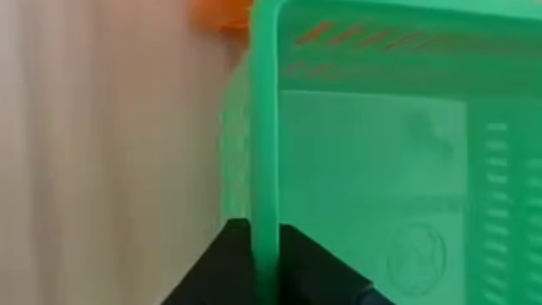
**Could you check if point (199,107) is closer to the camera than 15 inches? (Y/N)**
Y

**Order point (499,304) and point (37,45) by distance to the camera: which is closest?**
point (37,45)

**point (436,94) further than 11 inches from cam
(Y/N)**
N

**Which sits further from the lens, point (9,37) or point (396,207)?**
point (396,207)

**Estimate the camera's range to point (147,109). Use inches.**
6.2 inches

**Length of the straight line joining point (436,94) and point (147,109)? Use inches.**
3.6 inches

